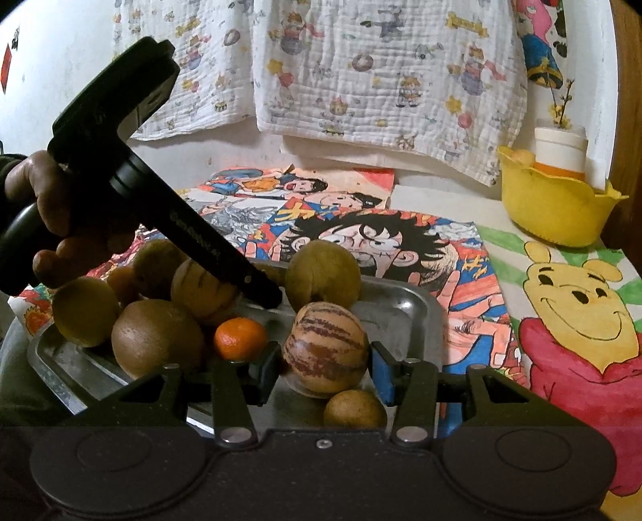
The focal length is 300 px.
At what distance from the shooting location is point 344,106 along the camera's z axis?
45.1 centimetres

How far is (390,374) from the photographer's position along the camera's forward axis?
10.0 cm

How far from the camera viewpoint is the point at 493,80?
336 mm

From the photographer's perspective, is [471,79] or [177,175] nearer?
[471,79]

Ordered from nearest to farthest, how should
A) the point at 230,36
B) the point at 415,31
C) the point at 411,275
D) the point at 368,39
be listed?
the point at 411,275 → the point at 415,31 → the point at 368,39 → the point at 230,36

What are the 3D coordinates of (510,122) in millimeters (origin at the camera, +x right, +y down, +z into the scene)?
(297, -245, 366)

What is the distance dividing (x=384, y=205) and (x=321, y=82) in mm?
244

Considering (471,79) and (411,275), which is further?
(471,79)

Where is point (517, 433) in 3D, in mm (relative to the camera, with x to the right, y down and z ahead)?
(42, 34, 49)

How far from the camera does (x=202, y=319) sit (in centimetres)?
18.1

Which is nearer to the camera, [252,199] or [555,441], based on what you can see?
[555,441]

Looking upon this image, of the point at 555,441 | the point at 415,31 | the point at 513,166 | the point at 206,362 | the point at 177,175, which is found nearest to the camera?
the point at 555,441

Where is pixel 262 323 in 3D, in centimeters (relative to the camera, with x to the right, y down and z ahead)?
(-4.6, 3.5, 21.6)

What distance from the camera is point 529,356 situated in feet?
0.556

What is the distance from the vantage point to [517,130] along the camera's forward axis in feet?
1.221

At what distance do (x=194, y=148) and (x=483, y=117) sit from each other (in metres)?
0.611

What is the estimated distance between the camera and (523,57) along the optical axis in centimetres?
30.1

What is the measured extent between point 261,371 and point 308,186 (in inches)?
17.81

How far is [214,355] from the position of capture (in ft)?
0.566

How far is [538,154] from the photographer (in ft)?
1.011

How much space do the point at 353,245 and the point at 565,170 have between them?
0.985ft

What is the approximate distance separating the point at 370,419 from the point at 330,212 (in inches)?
12.59

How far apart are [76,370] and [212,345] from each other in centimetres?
12.3
